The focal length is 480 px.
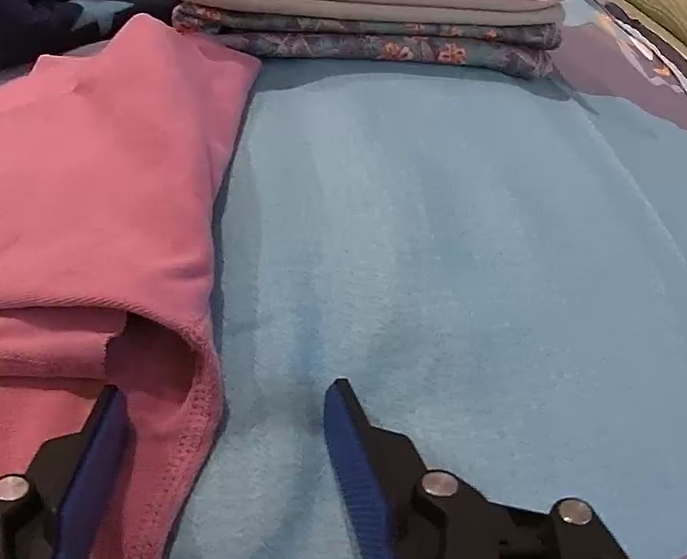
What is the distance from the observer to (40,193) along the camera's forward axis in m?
0.14

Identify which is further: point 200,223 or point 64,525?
point 200,223

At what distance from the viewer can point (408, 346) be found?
12.7 centimetres

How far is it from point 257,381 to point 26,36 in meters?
0.30

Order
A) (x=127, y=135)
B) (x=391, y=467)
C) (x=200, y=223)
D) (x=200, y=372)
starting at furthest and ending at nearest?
(x=127, y=135), (x=200, y=223), (x=200, y=372), (x=391, y=467)

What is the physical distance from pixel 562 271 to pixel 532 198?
36 millimetres

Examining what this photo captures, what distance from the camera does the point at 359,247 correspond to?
0.487ft

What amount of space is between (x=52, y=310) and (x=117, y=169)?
57 mm

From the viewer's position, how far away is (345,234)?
15.2cm

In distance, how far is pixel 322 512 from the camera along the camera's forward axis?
3.85 inches

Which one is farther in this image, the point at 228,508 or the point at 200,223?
the point at 200,223

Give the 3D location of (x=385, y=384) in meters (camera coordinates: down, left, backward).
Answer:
(0.026, -0.011, -0.119)

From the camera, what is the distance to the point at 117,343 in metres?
0.12

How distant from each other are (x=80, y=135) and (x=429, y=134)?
143 mm

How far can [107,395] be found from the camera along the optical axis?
0.326 feet

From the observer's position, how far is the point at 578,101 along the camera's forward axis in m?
0.25

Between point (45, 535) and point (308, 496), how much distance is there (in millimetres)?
58

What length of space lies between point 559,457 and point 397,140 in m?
0.13

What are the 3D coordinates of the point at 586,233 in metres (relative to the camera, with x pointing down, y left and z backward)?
(-0.016, -0.094, -0.165)

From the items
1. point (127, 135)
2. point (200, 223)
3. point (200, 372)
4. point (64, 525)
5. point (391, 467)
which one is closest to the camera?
point (64, 525)

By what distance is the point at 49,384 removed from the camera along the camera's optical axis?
10.9cm

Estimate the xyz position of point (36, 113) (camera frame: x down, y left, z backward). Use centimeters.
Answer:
(-8.1, 14.2, -18.3)

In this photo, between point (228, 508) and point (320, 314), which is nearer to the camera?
point (228, 508)
